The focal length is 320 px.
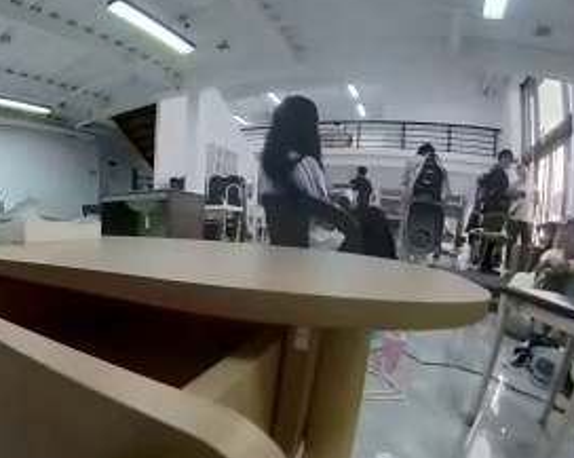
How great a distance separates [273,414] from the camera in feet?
0.610

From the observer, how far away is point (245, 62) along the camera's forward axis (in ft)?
14.820

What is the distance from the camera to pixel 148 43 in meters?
3.897

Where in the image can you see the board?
(89, 397)

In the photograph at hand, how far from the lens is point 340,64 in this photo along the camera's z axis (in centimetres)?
422.6

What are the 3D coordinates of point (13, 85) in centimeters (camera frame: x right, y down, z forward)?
(-390.3, -253.2, 381.0)

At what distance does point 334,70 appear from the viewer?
4.300m

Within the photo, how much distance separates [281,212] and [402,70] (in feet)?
11.409

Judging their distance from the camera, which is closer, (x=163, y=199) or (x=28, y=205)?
(x=28, y=205)

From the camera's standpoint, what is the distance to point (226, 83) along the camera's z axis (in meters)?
4.664

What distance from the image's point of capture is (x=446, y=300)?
0.589 ft

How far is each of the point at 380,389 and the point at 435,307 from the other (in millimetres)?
1028

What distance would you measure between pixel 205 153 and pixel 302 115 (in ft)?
12.827

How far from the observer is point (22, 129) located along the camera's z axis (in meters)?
4.673

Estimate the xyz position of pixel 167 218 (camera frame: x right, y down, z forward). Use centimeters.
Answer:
(-85.3, -10.3, 225.5)

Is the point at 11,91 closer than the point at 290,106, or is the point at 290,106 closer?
the point at 290,106

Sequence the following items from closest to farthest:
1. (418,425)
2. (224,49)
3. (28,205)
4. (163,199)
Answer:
(28,205) → (418,425) → (163,199) → (224,49)

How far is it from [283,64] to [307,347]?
4759mm
